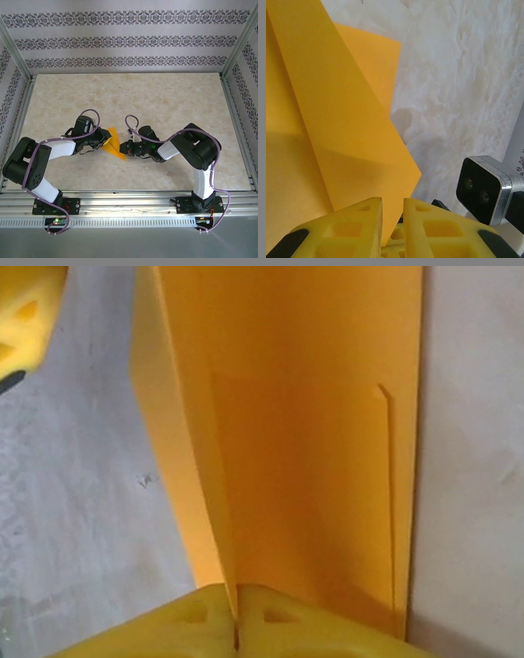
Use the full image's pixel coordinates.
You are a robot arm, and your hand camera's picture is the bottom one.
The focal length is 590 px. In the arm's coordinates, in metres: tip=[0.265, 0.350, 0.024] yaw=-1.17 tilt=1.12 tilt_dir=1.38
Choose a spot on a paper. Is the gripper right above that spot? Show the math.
Paper: at (307, 326)
Spot straight below the gripper: (303, 603)
Gap right in the picture ~ 0.005 m
Gap up in the picture ~ 0.047 m
Picture right, in the arm's axes = (cos(yaw), sin(yaw)) = (cos(-1.17), sin(-1.17)) = (0.390, -0.921)
Picture up, in the arm's axes = (-sin(yaw), cos(yaw)) = (0.921, 0.390)
Move = gap right * picture right + gap up * picture up = 0.005 * (0.390, -0.921) + 0.047 * (0.921, 0.390) = (0.045, 0.014) m
Target = tip + move = (0.265, 0.350) + (0.045, 0.014) = (0.310, 0.364) m
Distance to move = sqrt(0.045**2 + 0.014**2) = 0.047 m
Lined up (within 0.02 m)? 0.047 >= 0.02, so no
